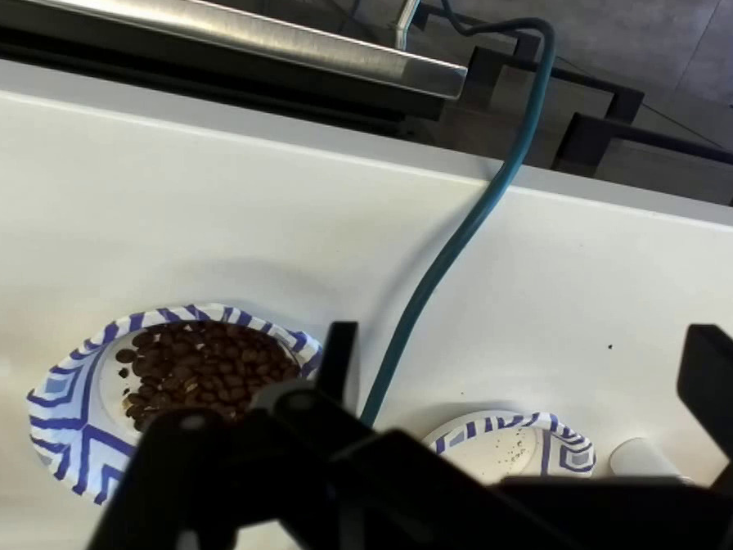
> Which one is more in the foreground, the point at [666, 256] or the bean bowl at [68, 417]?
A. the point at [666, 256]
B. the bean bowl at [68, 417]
B
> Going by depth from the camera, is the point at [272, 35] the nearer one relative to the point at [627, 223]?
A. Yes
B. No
A
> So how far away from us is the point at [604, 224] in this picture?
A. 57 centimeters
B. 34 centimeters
B
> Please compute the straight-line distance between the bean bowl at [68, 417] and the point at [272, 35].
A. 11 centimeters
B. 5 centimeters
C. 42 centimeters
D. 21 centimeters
D
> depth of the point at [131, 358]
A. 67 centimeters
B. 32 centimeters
B
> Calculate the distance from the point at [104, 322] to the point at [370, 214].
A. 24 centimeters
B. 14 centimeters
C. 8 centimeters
B
